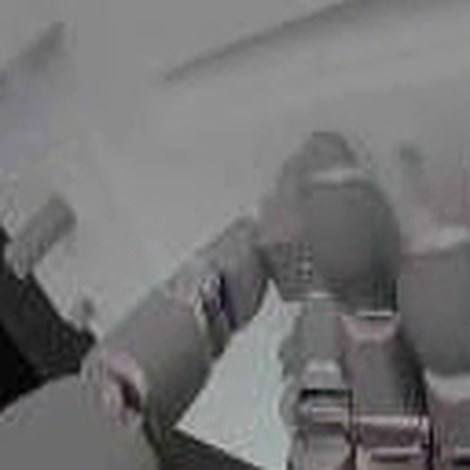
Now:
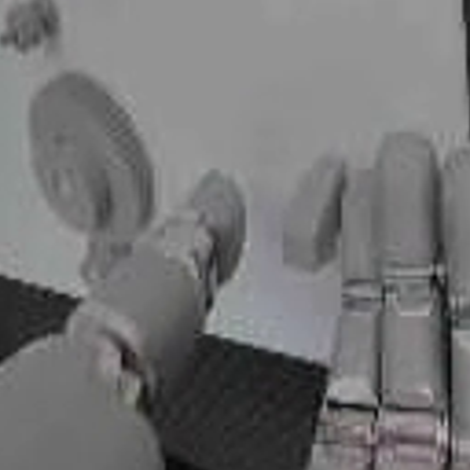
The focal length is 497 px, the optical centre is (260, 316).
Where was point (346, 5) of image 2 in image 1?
out of view
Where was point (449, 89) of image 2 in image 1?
out of view
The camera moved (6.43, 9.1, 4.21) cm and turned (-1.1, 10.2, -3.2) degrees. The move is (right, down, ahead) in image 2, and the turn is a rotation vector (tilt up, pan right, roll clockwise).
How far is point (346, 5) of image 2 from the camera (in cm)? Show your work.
Same point in image 1: out of view, so can't triangulate
Estimated depth: about 11.1 cm
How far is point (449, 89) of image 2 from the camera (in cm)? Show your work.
Same point in image 1: out of view, so can't triangulate
Estimated depth: about 11.1 cm
